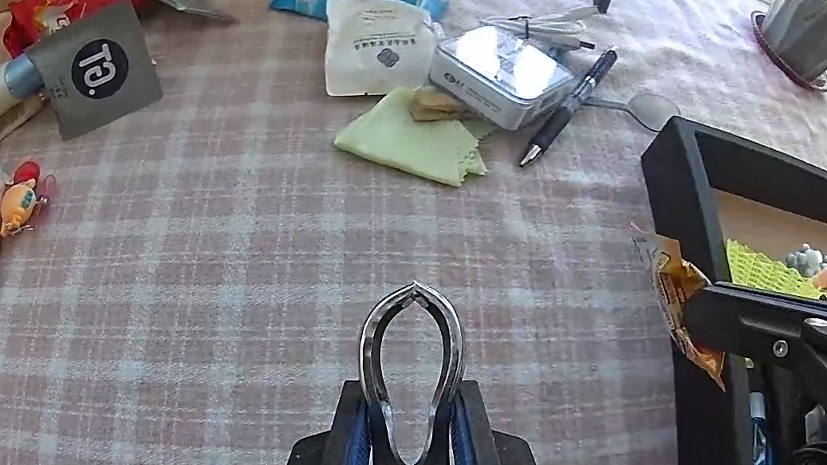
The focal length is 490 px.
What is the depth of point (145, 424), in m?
0.203
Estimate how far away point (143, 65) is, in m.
0.272
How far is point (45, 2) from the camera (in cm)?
27.9
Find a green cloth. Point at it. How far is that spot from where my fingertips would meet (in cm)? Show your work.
Where the fingertips would meet: at (413, 395), depth ≈ 13.1 cm
Green cloth: at (440, 152), depth ≈ 28.7 cm
Ahead = object depth - fingertip depth = 28.7 - 13.1 = 15.6 cm
Right of the fingertips ≈ 1.6 cm
Down from the fingertips ≈ -10.4 cm
Straight-line distance = sqrt(ahead^2 + right^2 + down^2) = sqrt(15.6^2 + 1.6^2 + (-10.4)^2) = 18.8 cm
